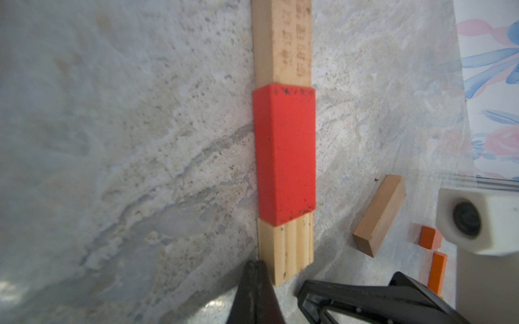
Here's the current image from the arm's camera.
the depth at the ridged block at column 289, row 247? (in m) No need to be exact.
0.09

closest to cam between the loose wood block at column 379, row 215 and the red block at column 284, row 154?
red block

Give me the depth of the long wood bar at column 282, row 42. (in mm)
73

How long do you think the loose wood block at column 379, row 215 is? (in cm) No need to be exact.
8

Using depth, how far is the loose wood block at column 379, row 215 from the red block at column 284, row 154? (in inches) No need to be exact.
5

